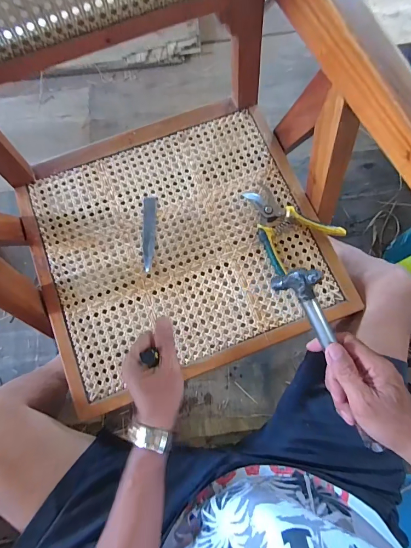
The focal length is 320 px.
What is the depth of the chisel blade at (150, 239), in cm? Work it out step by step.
Opposite edges: (150, 197), (147, 272)
True size across the line of sight ≈ 13.7 cm
Size in the image = √((150 - 147)² + (272 - 197)²) = 75 px
Distance from the camera = focal length · true size / size in the image = 320 · 13.7 / 75 = 58.5 cm
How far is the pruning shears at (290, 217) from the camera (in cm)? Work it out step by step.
Opposite edges: (241, 195), (346, 234)
True size across the line of sight ≈ 19.9 cm
Size in the image = √((346 - 241)² + (234 - 195)²) = 112 px
Distance from the camera = focal length · true size / size in the image = 320 · 19.9 / 112 = 56.9 cm
